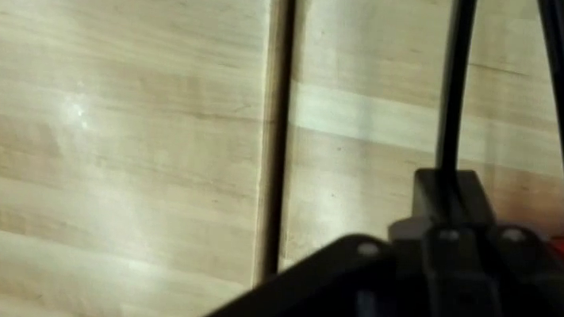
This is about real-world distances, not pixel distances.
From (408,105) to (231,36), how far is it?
0.092 meters

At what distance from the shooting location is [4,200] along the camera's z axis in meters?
0.402

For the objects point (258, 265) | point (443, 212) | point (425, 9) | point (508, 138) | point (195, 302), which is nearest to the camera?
point (443, 212)

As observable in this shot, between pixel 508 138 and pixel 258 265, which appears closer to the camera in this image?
pixel 508 138

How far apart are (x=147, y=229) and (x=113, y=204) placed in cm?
2.7

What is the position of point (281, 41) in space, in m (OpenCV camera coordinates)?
(0.000, -0.056, 0.279)

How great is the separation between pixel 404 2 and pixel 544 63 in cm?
6.8

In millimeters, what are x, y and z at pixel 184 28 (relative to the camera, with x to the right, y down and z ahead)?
(-46, -63, 286)

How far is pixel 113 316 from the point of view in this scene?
0.465 metres

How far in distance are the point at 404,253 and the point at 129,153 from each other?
0.821 feet

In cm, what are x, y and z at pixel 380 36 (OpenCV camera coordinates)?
(4.5, -5.6, 26.0)

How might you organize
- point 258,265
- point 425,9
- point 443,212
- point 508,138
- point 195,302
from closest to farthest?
point 443,212, point 425,9, point 508,138, point 258,265, point 195,302

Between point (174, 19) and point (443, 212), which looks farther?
point (174, 19)

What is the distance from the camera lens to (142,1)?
283mm

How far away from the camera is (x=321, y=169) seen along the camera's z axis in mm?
319

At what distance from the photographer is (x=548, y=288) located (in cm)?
9.7

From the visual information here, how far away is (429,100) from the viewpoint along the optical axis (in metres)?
0.274

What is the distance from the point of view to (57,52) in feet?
1.032

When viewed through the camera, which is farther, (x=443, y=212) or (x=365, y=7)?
(x=365, y=7)

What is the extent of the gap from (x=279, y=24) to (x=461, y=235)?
0.570 ft

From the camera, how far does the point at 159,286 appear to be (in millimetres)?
425

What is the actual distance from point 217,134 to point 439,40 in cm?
13.2

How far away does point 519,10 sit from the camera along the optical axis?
236mm
